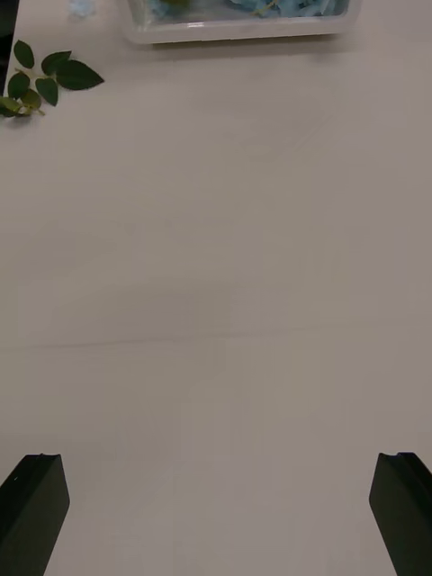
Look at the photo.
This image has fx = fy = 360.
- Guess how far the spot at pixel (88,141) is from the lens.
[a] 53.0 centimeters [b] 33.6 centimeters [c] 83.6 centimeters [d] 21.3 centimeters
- [a]
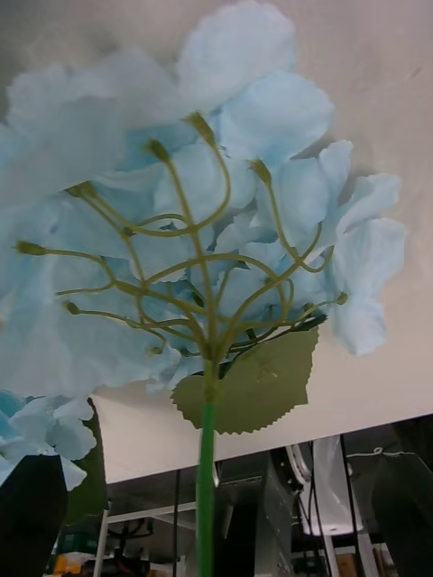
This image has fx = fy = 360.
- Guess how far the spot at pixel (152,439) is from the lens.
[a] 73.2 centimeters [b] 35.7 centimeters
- [b]
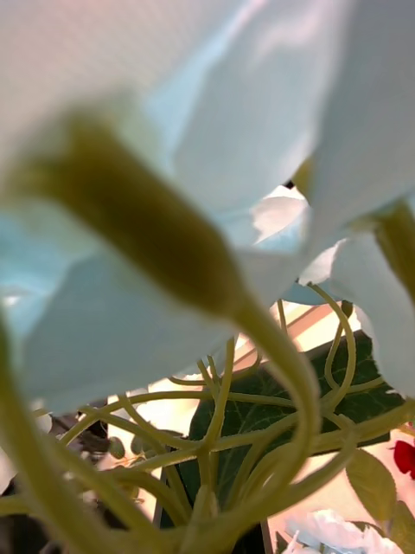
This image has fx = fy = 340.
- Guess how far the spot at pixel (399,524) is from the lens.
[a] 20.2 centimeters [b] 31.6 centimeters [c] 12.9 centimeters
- [b]
